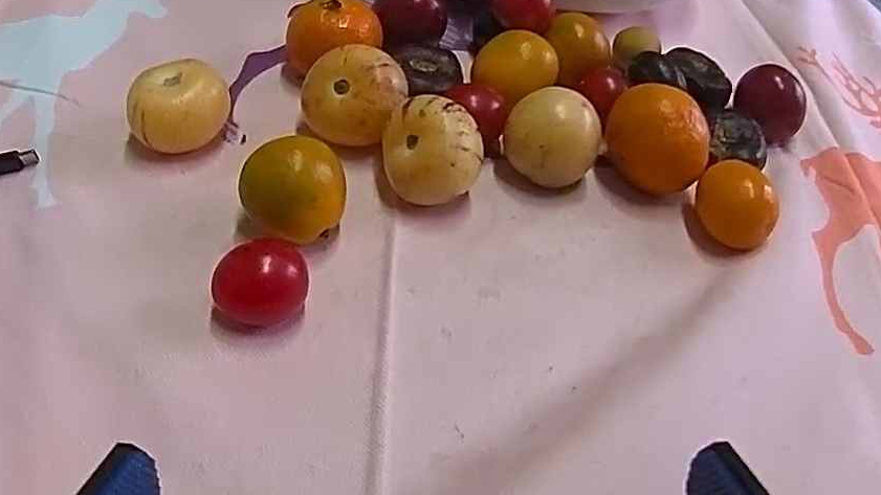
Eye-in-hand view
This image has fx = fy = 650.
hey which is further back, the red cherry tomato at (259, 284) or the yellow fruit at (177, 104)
the yellow fruit
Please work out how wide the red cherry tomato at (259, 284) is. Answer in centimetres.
about 3 cm
